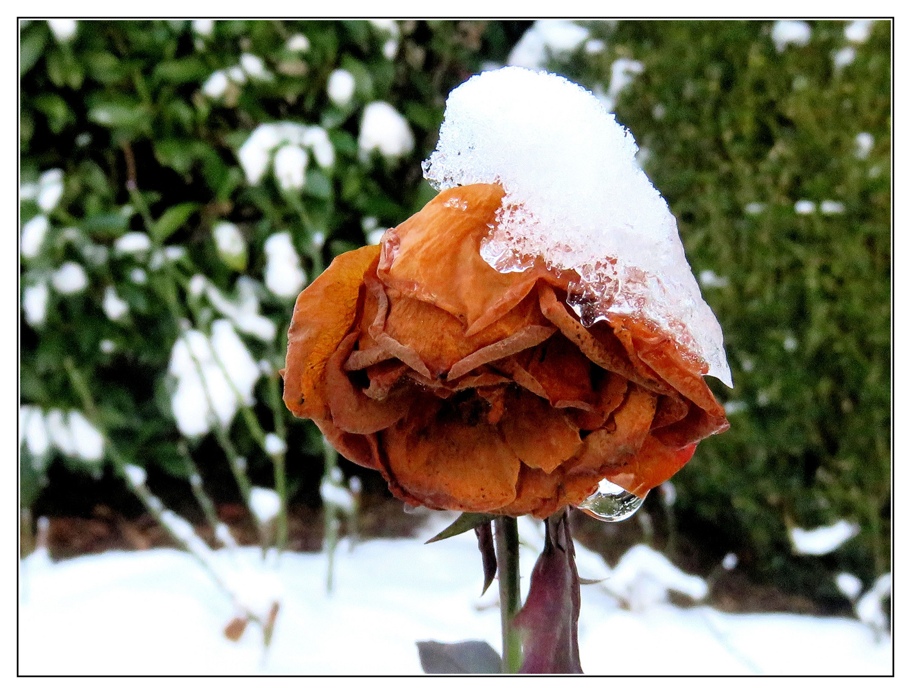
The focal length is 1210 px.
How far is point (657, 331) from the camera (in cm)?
15.9
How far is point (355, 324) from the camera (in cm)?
16.6
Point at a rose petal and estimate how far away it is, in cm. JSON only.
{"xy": [456, 258], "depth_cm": 16.2}
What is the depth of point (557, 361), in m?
0.163
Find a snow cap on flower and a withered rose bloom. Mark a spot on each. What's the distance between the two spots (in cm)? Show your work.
Snow cap on flower: pixel (574, 202), depth ≈ 16.5 cm
Withered rose bloom: pixel (485, 374), depth ≈ 15.9 cm
Gap across the image ≈ 2.6 cm
Depth gap = 16.5 - 15.9 = 0.6 cm
Straight-line distance = √(gap across the image² + depth gap²) = √(2.6² + 0.6²) = 2.7 cm
